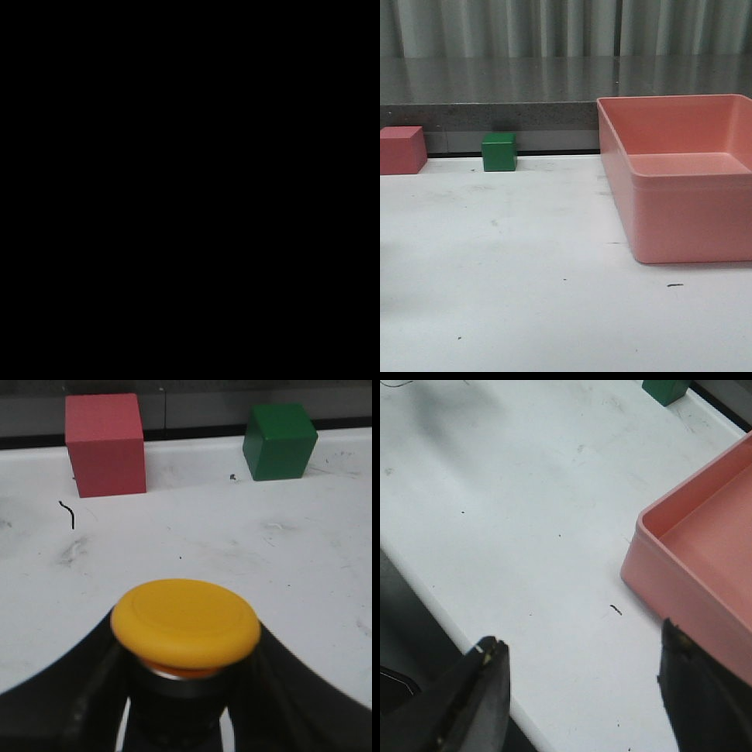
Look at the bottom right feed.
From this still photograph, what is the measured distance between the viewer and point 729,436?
0.530 metres

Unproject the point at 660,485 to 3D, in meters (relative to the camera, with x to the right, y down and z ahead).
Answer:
(0.118, -0.100, 0.473)

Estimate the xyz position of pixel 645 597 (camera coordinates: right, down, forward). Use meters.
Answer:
(0.080, 0.032, 0.385)

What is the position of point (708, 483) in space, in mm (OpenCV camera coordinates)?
(155, -89, 409)

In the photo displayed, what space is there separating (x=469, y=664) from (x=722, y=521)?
42.6 cm

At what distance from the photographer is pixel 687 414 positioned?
0.539 meters

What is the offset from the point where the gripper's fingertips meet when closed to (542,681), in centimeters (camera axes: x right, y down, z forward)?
(-2.7, 7.4, 23.0)

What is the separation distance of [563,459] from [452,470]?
0.433ft

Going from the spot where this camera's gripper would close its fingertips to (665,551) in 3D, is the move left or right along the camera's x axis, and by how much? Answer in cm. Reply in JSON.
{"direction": "right", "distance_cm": 7.5}

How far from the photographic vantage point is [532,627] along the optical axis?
0.368 m

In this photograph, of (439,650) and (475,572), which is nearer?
(475,572)

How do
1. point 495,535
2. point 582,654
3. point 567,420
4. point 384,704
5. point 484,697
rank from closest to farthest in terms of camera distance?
point 484,697, point 582,654, point 495,535, point 567,420, point 384,704

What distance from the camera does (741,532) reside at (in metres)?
0.451

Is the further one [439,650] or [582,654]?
[439,650]

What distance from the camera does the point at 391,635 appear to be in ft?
3.464

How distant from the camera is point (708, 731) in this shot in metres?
0.078

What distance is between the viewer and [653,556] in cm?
32.6

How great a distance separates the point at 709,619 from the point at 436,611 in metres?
0.246

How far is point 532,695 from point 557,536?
16.6 centimetres

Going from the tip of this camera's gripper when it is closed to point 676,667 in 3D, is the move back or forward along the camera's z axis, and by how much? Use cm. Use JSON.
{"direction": "back", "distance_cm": 1.9}

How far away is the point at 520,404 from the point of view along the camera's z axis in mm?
500

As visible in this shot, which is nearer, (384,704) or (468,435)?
(468,435)

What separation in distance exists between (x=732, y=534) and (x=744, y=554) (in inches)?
1.09

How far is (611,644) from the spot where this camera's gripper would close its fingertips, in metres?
0.262

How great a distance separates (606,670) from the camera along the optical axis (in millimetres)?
360

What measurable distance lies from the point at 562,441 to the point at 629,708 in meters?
0.323

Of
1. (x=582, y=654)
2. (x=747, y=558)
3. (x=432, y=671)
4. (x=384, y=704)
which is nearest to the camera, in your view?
(x=582, y=654)
